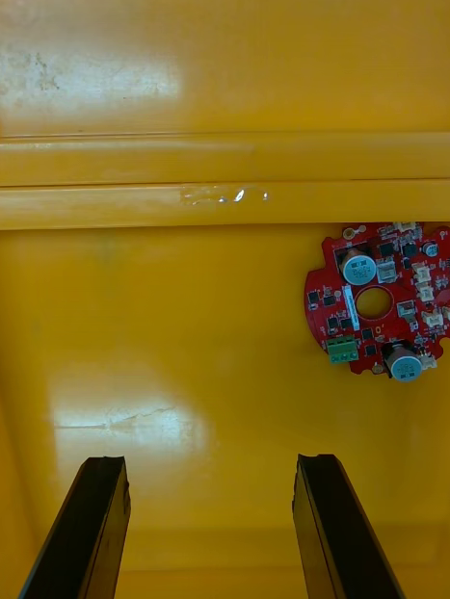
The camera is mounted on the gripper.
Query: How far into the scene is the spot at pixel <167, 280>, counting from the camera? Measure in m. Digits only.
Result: 0.209
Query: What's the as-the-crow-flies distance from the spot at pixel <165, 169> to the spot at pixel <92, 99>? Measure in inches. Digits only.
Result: 3.1
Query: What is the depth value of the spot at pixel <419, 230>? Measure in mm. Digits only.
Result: 191
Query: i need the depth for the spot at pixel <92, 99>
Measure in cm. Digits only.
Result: 17.7
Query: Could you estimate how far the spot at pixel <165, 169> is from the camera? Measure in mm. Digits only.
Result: 134
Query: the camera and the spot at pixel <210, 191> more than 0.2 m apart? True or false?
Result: false
